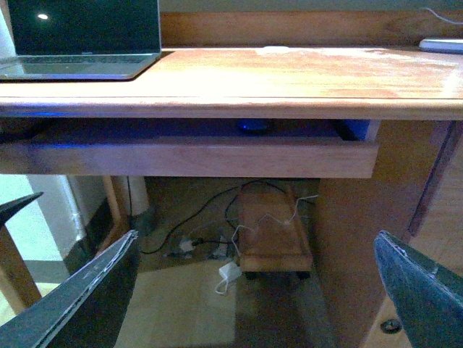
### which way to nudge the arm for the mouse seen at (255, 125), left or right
right

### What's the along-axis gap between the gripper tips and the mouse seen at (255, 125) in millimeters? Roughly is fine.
300 mm

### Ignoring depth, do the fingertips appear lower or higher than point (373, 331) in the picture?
higher

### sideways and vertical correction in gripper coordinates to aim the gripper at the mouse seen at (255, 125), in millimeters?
right 23 mm, down 66 mm

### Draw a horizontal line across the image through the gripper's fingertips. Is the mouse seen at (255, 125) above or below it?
above

